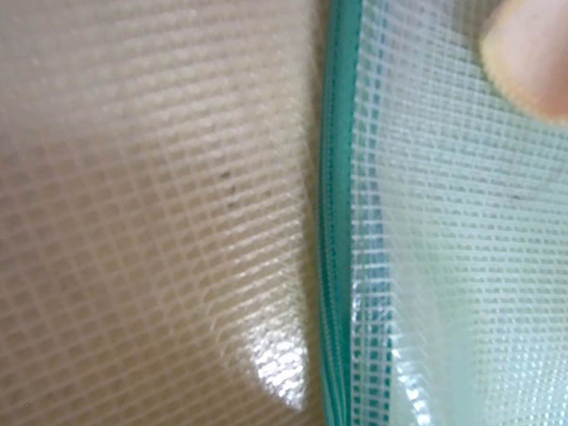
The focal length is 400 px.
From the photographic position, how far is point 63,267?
6.9cm

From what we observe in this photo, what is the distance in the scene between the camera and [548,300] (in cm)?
10.2

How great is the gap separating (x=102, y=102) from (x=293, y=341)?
55 millimetres

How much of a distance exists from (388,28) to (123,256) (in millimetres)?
63

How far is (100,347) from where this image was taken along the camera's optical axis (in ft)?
0.238

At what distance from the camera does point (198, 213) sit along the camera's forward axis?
0.249 ft

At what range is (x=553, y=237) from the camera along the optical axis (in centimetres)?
9.9

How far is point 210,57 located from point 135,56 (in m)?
0.012

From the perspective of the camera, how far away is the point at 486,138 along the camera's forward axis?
8.7 cm

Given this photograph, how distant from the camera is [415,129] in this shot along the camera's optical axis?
0.083m

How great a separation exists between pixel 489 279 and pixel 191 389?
7.3 cm

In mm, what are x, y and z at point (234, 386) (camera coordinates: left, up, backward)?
(10, -34, -83)

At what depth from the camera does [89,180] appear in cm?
6.9

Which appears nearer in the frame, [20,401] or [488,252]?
[20,401]

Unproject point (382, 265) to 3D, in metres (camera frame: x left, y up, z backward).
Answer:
(-0.023, -0.011, -0.088)

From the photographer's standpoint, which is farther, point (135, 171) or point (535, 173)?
point (535, 173)

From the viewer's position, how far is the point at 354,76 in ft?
0.261

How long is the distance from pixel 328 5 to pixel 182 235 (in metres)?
0.049

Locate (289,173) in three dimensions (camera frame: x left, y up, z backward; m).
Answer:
(-0.002, 0.007, -0.081)

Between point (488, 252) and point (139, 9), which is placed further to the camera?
point (488, 252)

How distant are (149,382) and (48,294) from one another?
2.3 cm
